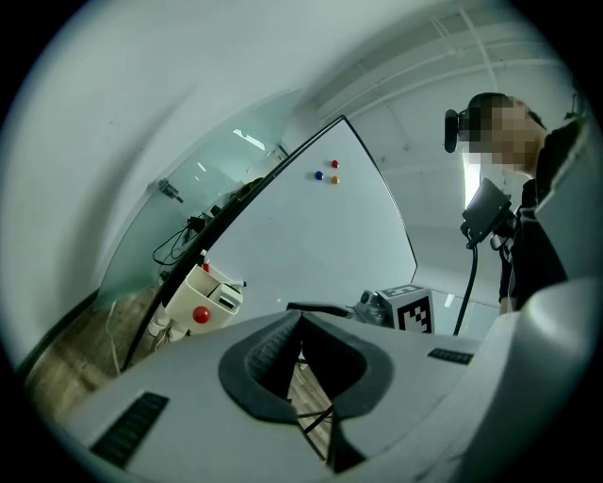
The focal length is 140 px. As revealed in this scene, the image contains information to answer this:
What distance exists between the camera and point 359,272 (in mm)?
559

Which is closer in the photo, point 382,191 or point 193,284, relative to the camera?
point 193,284

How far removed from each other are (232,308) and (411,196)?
3.368 meters

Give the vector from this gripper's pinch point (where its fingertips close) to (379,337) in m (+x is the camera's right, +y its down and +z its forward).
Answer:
(0.033, -0.002, -0.048)

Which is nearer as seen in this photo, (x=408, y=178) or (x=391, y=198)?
(x=391, y=198)

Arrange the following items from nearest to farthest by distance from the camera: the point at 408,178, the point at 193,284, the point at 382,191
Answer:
1. the point at 193,284
2. the point at 382,191
3. the point at 408,178

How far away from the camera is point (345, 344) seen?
0.200ft

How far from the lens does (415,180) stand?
81.53 inches

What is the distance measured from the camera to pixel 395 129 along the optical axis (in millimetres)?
1607

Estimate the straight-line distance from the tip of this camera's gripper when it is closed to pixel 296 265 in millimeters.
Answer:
304

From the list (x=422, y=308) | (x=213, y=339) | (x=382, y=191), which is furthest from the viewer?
(x=382, y=191)

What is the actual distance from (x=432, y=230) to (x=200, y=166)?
417.2 cm

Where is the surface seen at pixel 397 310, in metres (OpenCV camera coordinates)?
(0.102, 0.075, 0.126)

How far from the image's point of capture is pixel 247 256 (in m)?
0.345

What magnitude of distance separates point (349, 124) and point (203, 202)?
1.346 metres

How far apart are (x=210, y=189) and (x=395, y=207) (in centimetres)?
145.2

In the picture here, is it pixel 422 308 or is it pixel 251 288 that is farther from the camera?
pixel 251 288

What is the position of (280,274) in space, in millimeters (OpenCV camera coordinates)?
(-59, 96, 390)

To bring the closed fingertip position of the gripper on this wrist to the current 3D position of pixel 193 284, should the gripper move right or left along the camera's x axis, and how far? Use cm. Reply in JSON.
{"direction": "left", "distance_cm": 21.5}

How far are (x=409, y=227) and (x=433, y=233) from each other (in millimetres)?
609

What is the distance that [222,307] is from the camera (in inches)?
9.05

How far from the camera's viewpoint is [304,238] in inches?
16.56

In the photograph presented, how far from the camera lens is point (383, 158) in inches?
85.51

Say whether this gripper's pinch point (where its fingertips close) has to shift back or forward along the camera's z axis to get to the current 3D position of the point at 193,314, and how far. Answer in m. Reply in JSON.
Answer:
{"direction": "forward", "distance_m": 0.083}

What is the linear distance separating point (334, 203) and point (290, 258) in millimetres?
241

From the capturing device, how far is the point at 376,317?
147 mm

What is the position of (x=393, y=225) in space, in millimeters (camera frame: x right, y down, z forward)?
(492, -79, 681)
